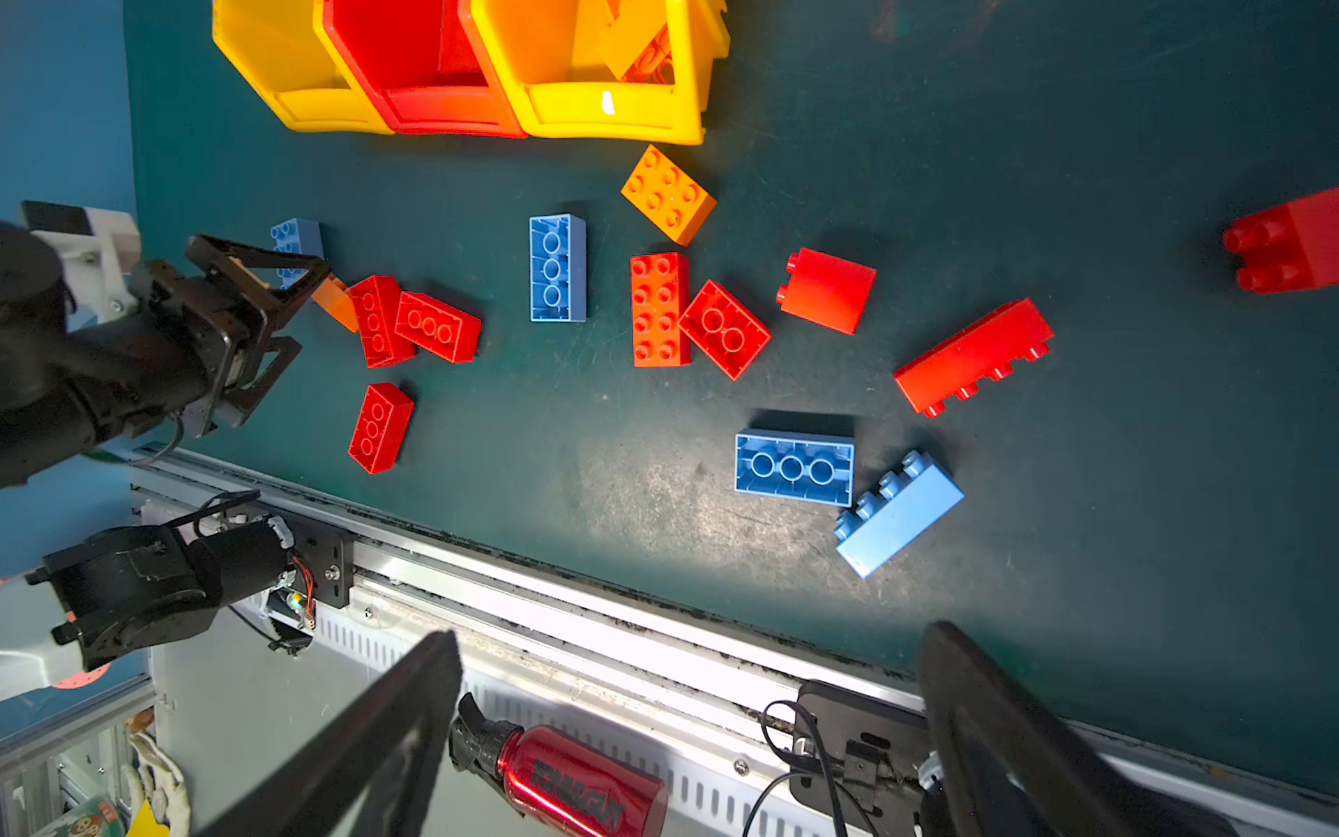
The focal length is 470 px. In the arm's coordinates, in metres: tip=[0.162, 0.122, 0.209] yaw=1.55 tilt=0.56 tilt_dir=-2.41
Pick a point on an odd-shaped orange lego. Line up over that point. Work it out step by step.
Odd-shaped orange lego: pixel (662, 190)
Spot straight below the gripper: (792, 463)
Offset right in the image ≈ -0.077 m
Offset up in the image ≈ 0.146 m
Image right, in the arm's axes = (cos(yaw), sin(yaw)) = (cos(1.55), sin(1.55)) = (0.021, 1.000)
Image up, in the arm's axes = (-sin(yaw), cos(yaw)) = (-1.000, 0.021)
Move = offset right × image right + offset up × image up = -0.077 × (0.021, 1.000) + 0.146 × (-1.000, 0.021) = (-0.148, -0.074) m
New position = tip + move = (0.162, 0.122) + (-0.148, -0.074) = (0.014, 0.048) m
Length of the move = √((-0.148)² + (-0.074)²) = 0.165 m
Lined up to begin with (within 0.02 m)? 0.165 ≥ 0.02, so no
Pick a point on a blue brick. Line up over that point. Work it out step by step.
Blue brick: pixel (918, 492)
Spot straight below the gripper: (792, 463)
Offset right in the image ≈ 0.061 m
Offset up in the image ≈ -0.007 m
Image right, in the arm's axes = (cos(yaw), sin(yaw)) = (cos(1.55), sin(1.55)) = (0.021, 1.000)
Image up, in the arm's axes = (-sin(yaw), cos(yaw)) = (-1.000, 0.021)
Move = offset right × image right + offset up × image up = 0.061 × (0.021, 1.000) + (-0.007) × (-1.000, 0.021) = (0.008, 0.061) m
New position = tip + move = (0.162, 0.122) + (0.008, 0.061) = (0.170, 0.183) m
Length of the move = √(0.008² + 0.061²) = 0.062 m
Lined up to begin with (within 0.02 m)? 0.062 ≥ 0.02, so no
